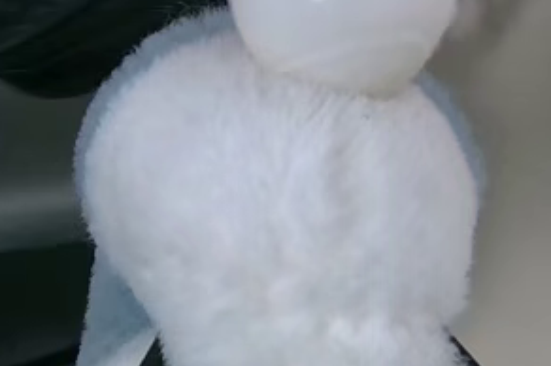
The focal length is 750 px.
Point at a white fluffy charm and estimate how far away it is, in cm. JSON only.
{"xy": [280, 183], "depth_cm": 6.5}
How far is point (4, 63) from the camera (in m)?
0.156
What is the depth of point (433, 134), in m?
0.071
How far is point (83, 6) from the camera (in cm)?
14.9
